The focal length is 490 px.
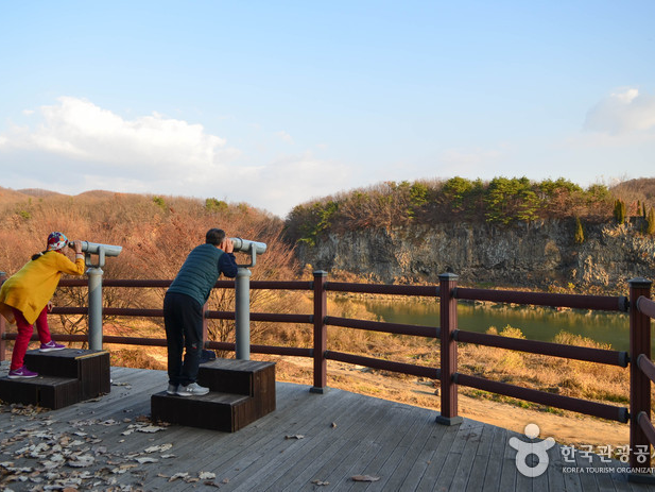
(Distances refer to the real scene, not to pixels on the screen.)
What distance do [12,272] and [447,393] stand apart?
14.4 metres

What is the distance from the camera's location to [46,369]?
5.18 metres

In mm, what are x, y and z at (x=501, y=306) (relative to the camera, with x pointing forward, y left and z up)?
(32183, -11204, -3902)

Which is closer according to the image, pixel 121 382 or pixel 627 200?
pixel 121 382

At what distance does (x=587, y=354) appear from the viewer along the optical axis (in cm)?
362

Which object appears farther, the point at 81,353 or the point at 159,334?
the point at 159,334

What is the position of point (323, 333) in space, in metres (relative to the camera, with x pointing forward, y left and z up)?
(5.39, 0.05, -0.95)

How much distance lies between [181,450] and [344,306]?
22.0m

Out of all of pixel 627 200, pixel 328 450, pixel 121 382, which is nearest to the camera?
pixel 328 450

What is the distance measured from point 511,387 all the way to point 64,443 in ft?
11.9

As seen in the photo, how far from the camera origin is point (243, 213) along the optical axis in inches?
755

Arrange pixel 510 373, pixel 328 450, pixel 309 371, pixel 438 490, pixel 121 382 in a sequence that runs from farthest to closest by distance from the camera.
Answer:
1. pixel 510 373
2. pixel 309 371
3. pixel 121 382
4. pixel 328 450
5. pixel 438 490

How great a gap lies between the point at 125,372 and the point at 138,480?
141 inches

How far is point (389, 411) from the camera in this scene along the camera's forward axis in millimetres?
4841

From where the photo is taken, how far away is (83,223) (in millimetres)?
17445

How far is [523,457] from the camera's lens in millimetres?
3674

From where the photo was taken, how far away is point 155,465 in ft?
11.3

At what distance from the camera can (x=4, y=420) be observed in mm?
4474

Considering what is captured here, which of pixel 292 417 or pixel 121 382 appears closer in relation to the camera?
pixel 292 417

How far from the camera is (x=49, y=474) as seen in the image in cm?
325

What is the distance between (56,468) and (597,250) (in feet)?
144

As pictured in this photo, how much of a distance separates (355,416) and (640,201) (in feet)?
155

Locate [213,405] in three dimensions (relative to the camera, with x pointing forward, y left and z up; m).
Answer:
(4.23, 0.98, -1.37)
